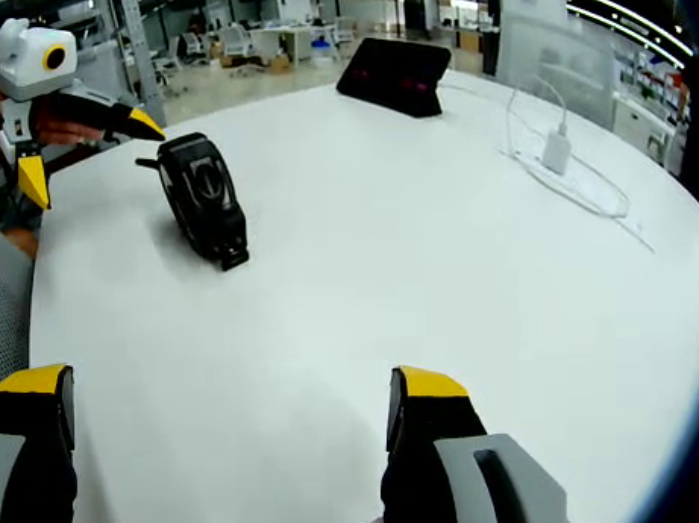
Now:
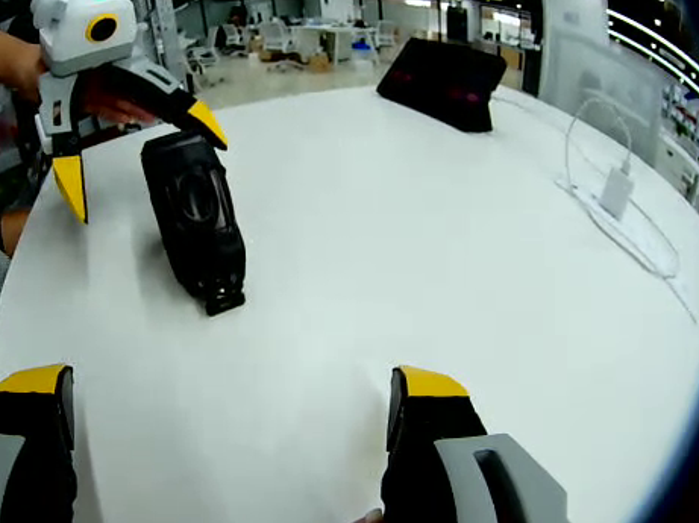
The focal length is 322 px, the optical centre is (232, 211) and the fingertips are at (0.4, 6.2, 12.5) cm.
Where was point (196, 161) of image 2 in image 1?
[206, 154]
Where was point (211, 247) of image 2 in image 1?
[219, 219]
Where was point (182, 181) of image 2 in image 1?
[197, 168]
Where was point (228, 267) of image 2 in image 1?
[232, 233]
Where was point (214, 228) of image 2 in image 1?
[222, 203]
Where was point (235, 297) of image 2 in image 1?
[242, 255]
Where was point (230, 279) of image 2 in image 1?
[235, 241]
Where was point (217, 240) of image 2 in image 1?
[223, 213]
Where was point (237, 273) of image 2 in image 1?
[241, 236]
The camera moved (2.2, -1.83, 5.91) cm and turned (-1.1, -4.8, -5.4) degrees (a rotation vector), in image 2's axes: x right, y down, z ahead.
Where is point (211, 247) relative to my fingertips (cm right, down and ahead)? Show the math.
Same point in image 1: (219, 219)
Lens distortion: small
Without the rotation = (219, 219) rotated by (1.1, 4.8, 5.4) degrees = (246, 213)
Parallax in x = 246 - 211 = 35 px
Pixels from centre = 246 - 232 = 14 px
Depth = (focal length × move right - pixels from centre × move ahead) / parallax = (322 × 2.2 - 14 × 5.91) / 35 = (708.4 - 82.74) / 35 = 625.66 / 35 = 17.9 cm
Right of the camera = (x - centre x) × depth / focal length = (211 - 232) × 17.9 / 322 = -1.2 cm
Down from the camera = (y - centre y) × depth / focal length = (247 - 211) × 17.9 / 322 = 2.0 cm
From the fingertips = (right, down, depth) - fingertips = (-1.2, 2.0, 17.9) - (0.4, 6.2, 12.5) = (-1.6, -4.2, 5.4) cm
Between the fingers? no
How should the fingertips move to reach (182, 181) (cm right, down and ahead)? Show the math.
Same point in image 1: (197, 168)
Lens distortion: small
Without the rotation = (197, 168) rotated by (1.1, 4.8, 5.4) degrees = (228, 160)
Parallax in x = 228 - 182 = 46 px
Pixels from centre = 228 - 232 = -4 px
Depth = (focal length × move right - pixels from centre × move ahead) / parallax = (322 × 2.2 - (-4) × 5.91) / 46 = (708.4 - (-23.64)) / 46 = 732.04 / 46 = 15.9 cm
Right of the camera = (x - centre x) × depth / focal length = (182 - 232) × 15.9 / 322 = -2.5 cm
Down from the camera = (y - centre y) × depth / focal length = (181 - 211) × 15.9 / 322 = -1.5 cm
From the fingertips = (right, down, depth) - fingertips = (-2.5, -1.5, 15.9) - (0.4, 6.2, 12.5) = (-2.9, -7.7, 3.4) cm
Between the fingers? no
